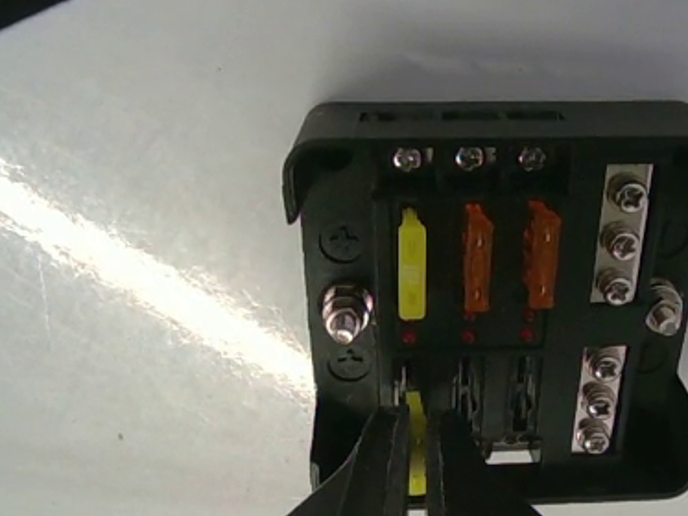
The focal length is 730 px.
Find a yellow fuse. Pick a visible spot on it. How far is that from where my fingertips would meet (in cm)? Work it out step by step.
Where the fingertips would meet: pixel (403, 422), depth ≈ 14.9 cm
Yellow fuse: pixel (412, 233), depth ≈ 13.2 cm
Forward = object depth - fingertip depth = 13.2 - 14.9 = -1.7 cm
Right of the fingertips ≈ 0.2 cm
Down from the fingertips ≈ -3.6 cm
Total distance = √(forward² + right² + down²) = √((-1.7)² + 0.2² + (-3.6)²) = 4.0 cm
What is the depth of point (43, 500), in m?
0.201
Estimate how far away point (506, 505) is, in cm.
9.1
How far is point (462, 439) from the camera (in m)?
0.120
